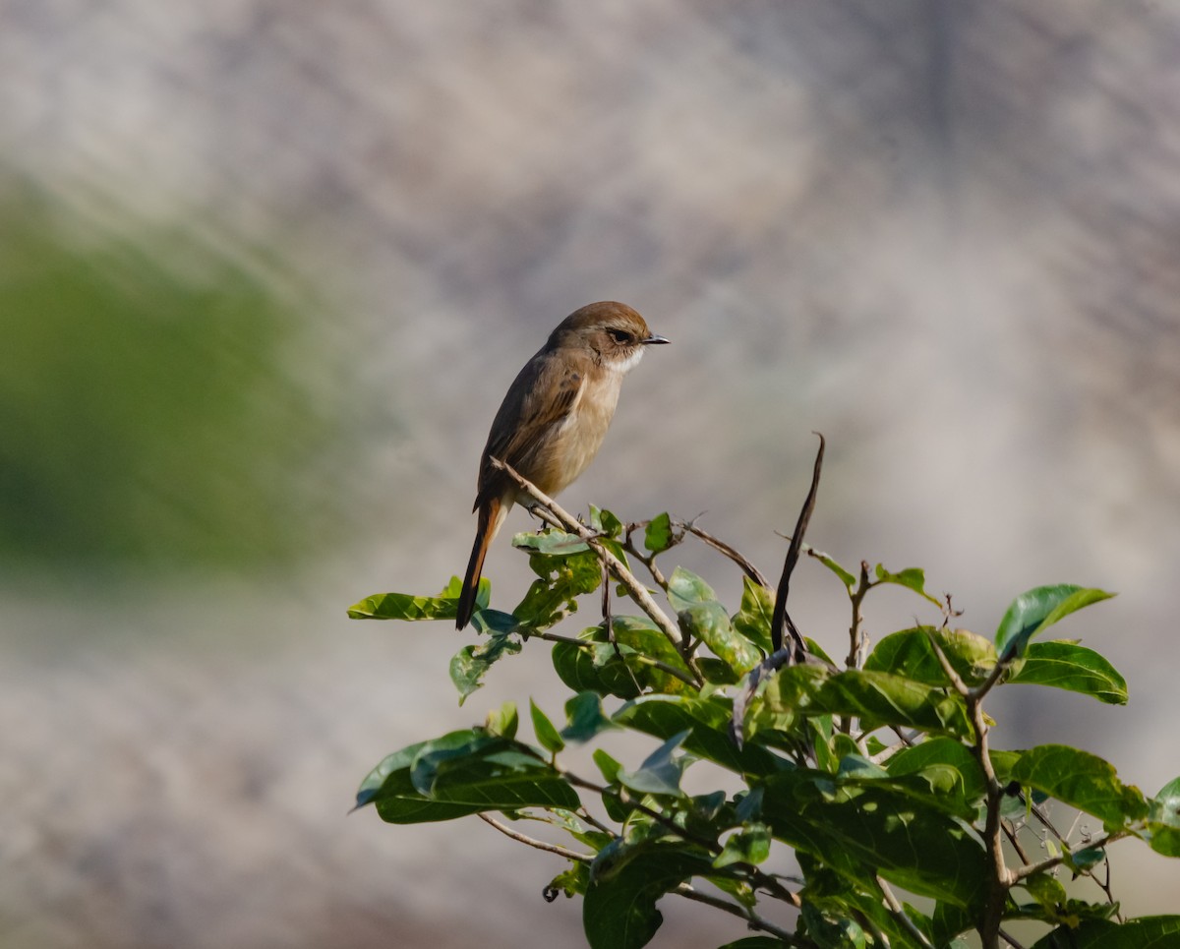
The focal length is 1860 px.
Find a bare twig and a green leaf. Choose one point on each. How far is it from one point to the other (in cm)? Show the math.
Bare twig: pixel (790, 566), depth ≈ 71.9 cm
Green leaf: pixel (875, 835), depth ≈ 73.5 cm
Difference in the image plane ≈ 11.2 cm
Depth difference = 73.5 - 71.9 = 1.6 cm
Distance = √(difference in the image plane² + depth difference²) = √(11.2² + 1.6²) = 11.3 cm
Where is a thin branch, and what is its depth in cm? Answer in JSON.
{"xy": [685, 836], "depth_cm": 73.9}
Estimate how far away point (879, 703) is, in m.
0.723
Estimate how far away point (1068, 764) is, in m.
0.731
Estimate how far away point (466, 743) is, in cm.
72.3
